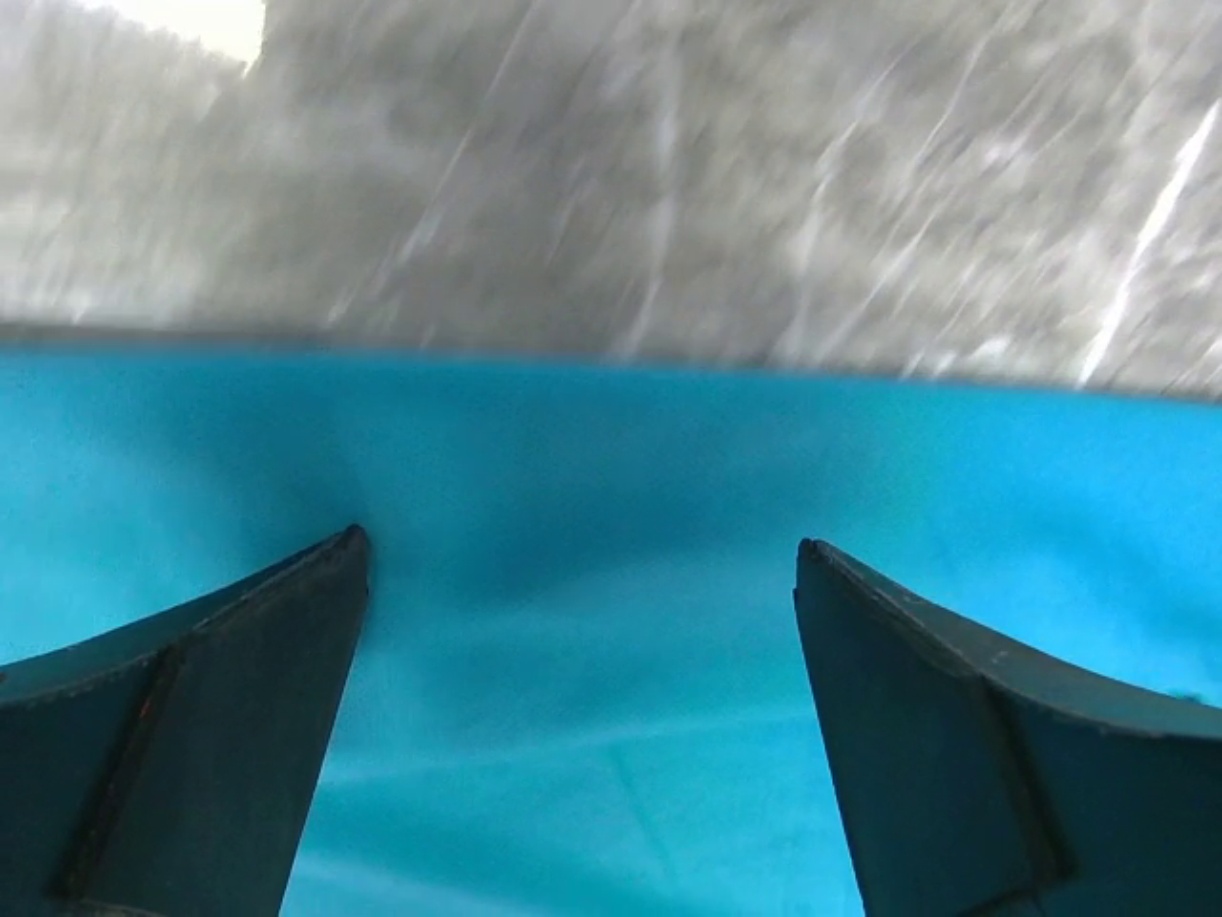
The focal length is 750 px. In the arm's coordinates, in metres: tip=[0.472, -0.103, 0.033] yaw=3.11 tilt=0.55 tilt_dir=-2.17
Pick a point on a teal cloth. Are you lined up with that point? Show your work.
Teal cloth: at (579, 730)
Spot straight below the gripper: (563, 523)
Offset right in the image: about 0.004 m
Offset up in the image: about -0.061 m
Image right, in the arm's axes = (cos(yaw), sin(yaw)) = (cos(3.11), sin(3.11)) = (-1.000, 0.032)
Image up, in the arm's axes = (-sin(yaw), cos(yaw)) = (-0.032, -1.000)
Move = offset right * image right + offset up * image up = 0.004 * (-1.000, 0.032) + (-0.061) * (-0.032, -1.000) = (-0.002, 0.061) m
Goal = tip + move = (0.472, -0.103) + (-0.002, 0.061) = (0.470, -0.042) m
Length of the move = sqrt((-0.002)^2 + 0.061^2) = 0.061 m
Lined up (within 0.02 m)? 0.061 >= 0.02, so no
